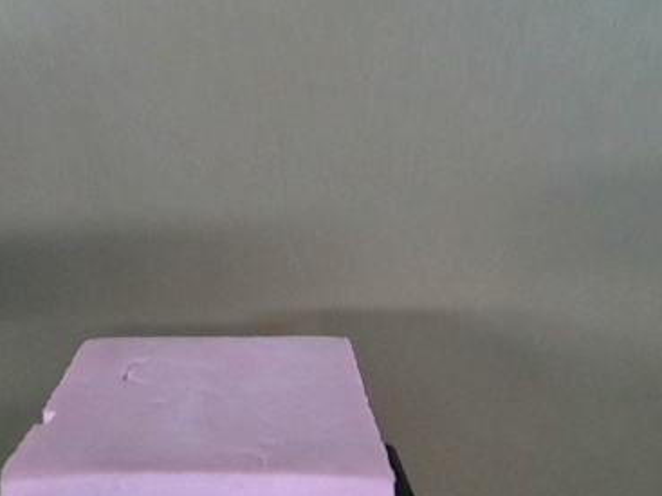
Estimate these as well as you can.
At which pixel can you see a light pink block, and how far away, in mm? [201, 495], 112 mm
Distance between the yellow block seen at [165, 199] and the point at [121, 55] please No yellow block in view.
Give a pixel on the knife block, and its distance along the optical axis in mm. Not in view.
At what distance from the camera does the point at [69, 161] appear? 208 mm.
